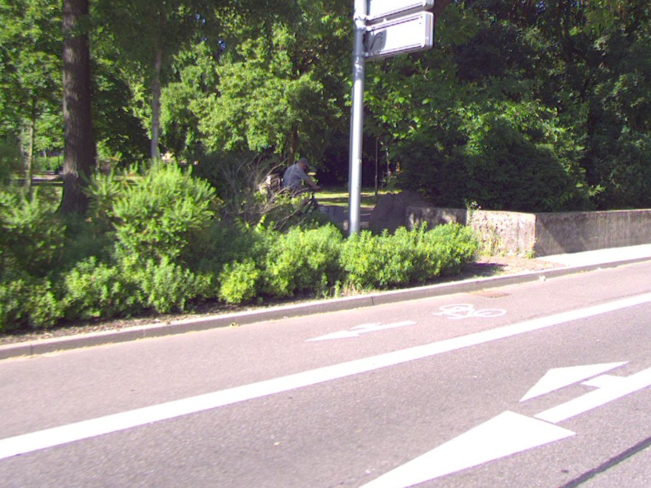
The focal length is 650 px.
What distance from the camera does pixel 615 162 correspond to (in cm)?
1720

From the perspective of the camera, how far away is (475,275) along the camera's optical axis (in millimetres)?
9898

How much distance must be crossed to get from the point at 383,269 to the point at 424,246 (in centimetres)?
85

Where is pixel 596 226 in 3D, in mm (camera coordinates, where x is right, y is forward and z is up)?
(5608, 13379, 340)

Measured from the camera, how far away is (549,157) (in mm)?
13729

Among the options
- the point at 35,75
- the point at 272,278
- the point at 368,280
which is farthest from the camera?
the point at 35,75

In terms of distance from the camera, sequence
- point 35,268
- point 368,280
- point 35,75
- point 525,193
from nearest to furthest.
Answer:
point 35,268 → point 368,280 → point 525,193 → point 35,75

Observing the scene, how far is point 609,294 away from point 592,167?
10133mm

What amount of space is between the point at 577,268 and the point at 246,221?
607cm

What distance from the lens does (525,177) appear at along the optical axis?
13498 mm

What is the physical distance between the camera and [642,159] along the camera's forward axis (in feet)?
57.7

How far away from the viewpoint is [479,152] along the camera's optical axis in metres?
13.4

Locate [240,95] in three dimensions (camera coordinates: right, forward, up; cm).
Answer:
(-346, 2619, 581)

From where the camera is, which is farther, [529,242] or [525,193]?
[525,193]

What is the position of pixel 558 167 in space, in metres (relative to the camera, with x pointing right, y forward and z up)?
(4.97, 13.73, 1.57)

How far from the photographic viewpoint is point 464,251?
9.98 meters

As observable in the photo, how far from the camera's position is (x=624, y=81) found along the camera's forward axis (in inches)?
704

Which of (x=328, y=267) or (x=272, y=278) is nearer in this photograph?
(x=272, y=278)

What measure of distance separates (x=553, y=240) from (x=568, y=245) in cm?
55

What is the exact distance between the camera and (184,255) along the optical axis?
755cm

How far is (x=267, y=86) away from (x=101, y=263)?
2079 centimetres

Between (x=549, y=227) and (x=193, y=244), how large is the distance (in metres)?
7.46

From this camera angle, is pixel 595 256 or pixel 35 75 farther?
pixel 35 75
